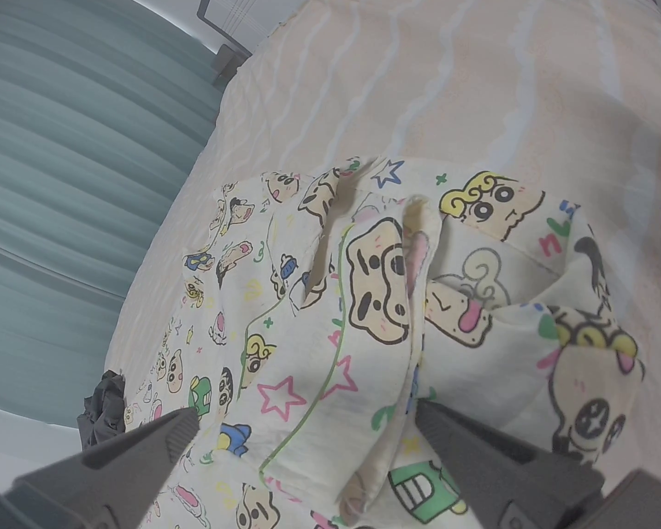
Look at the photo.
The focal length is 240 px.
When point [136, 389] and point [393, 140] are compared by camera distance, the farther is point [136, 389].
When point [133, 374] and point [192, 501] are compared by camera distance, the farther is point [133, 374].
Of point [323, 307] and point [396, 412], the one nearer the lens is point [396, 412].
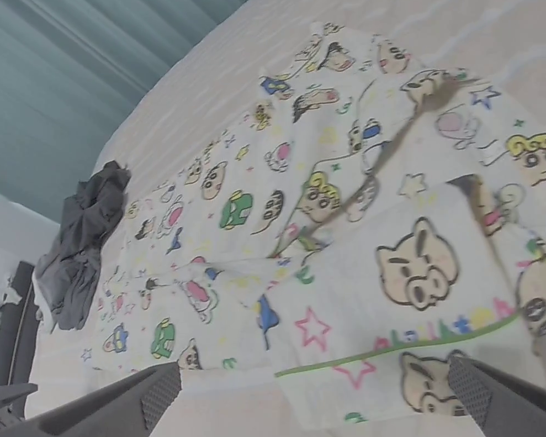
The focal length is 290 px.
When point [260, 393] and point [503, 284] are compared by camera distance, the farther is point [260, 393].
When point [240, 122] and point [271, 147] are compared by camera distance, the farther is point [240, 122].
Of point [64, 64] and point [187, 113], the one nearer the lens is point [187, 113].
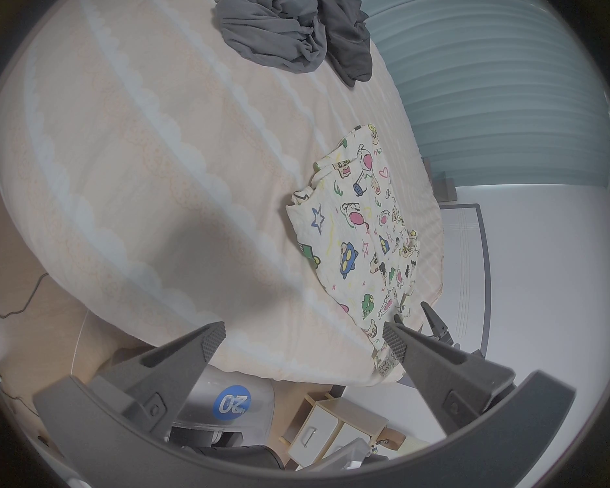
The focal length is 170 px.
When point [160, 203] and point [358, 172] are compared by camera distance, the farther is point [358, 172].
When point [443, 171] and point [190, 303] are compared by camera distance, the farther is point [443, 171].
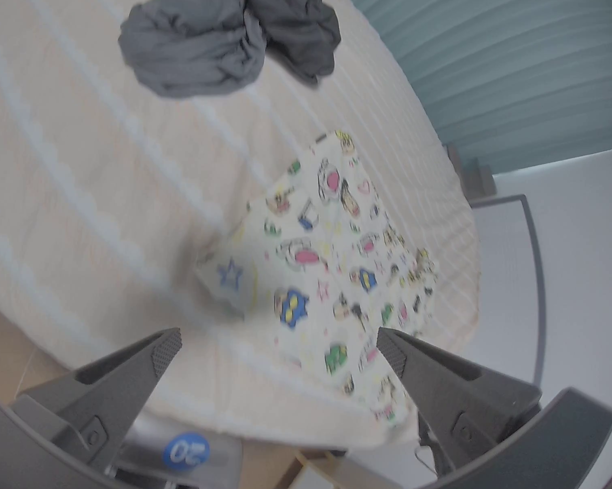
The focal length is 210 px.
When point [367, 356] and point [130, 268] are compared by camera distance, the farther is point [367, 356].
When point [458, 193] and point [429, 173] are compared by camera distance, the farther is point [458, 193].
